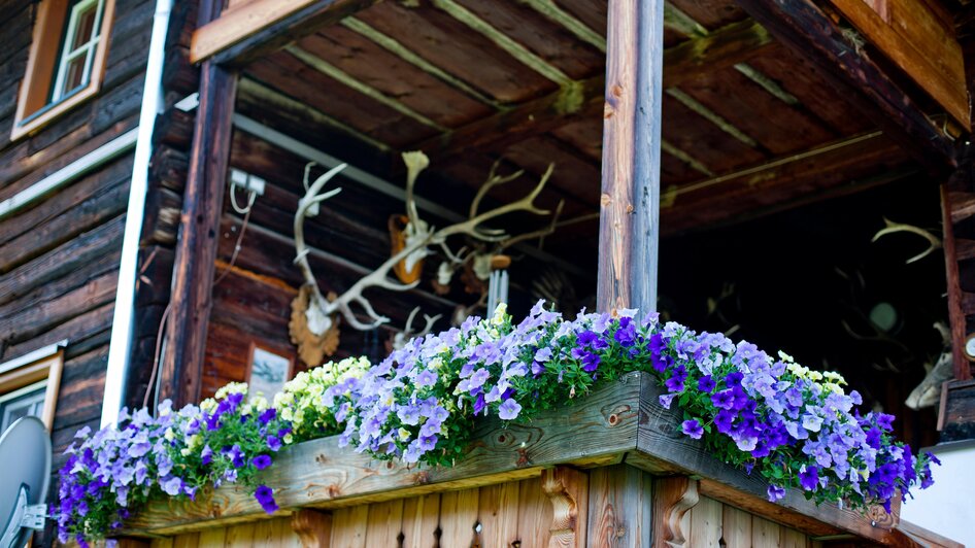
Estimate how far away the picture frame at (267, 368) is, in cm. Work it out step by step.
Edges: (268, 348), (268, 400)
Actual size ≈ 29.9 cm
Apparent size = 400 - 348 = 52 px
Focal length ≈ 1270 px
Distance = focal length × actual size / apparent size = 1270 × 29.9 / 52 = 730.2 cm
